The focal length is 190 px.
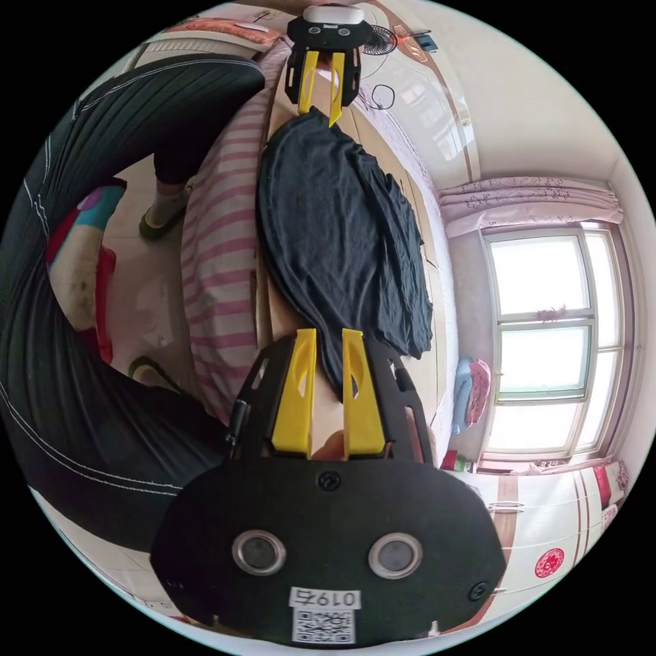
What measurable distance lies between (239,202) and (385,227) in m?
0.342

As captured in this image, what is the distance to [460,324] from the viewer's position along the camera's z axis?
245.6 cm

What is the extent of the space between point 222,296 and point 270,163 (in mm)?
205

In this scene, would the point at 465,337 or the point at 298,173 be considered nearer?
the point at 298,173

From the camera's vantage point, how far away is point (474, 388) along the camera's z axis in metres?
1.859

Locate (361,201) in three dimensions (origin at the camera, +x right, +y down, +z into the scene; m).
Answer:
(0.072, -0.295, 0.371)

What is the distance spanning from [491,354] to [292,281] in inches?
125.66

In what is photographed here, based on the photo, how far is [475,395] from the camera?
6.107ft

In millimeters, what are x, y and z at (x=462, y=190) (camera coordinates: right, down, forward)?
(1907, -2036, 1900)

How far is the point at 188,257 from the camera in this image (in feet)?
1.098

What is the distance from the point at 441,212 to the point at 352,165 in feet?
8.991

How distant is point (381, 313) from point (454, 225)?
2.819 m

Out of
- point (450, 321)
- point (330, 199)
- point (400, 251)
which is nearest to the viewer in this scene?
point (330, 199)

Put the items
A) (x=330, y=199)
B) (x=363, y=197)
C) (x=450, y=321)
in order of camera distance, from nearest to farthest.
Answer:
(x=330, y=199) → (x=363, y=197) → (x=450, y=321)

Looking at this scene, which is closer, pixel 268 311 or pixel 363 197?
pixel 268 311

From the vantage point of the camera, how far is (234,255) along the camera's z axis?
227mm

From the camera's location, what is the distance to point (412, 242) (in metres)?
0.651

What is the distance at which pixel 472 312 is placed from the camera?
2.347 meters

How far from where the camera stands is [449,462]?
92.99 inches

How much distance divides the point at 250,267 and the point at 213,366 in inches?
6.91

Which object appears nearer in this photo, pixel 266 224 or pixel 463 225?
pixel 266 224

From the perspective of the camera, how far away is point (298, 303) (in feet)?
0.744

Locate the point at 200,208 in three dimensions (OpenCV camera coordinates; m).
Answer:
(-0.247, -0.240, 0.272)
